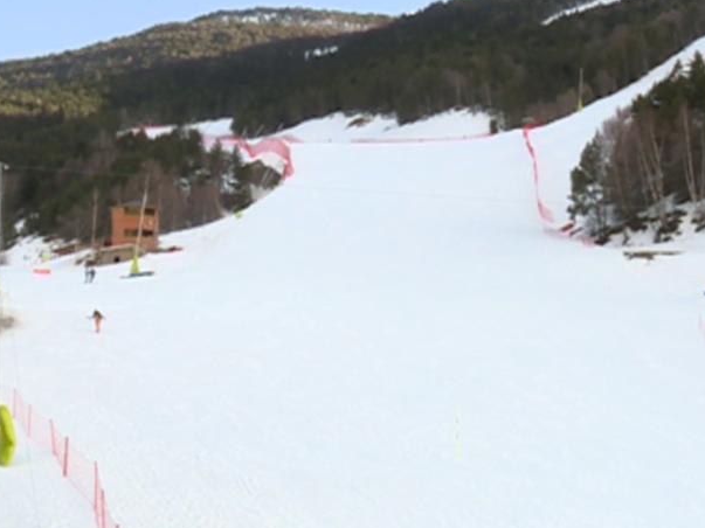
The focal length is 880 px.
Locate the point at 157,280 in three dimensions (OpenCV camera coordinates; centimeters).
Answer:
(-795, 67, 3632)

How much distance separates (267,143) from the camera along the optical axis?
7591 centimetres

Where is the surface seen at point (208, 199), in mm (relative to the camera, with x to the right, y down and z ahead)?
(-11000, -4998, 67924)

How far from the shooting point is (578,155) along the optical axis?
178 feet

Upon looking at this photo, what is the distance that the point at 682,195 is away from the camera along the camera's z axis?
3820 centimetres

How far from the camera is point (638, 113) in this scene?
41802 mm

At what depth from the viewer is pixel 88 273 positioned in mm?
38174

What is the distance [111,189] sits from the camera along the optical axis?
71.5 metres

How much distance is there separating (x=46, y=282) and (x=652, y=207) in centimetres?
2641

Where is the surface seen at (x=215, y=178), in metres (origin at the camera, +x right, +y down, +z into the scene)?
(-11.22, -7.08, 72.74)

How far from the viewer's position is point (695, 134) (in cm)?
3819

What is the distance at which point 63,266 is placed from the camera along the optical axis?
47115 millimetres

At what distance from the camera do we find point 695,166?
37.7 meters

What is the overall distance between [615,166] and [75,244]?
121ft

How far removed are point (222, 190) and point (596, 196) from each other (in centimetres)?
3841

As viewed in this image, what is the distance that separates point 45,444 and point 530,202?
115ft

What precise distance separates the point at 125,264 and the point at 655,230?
24263 millimetres

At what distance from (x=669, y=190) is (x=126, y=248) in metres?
27.3
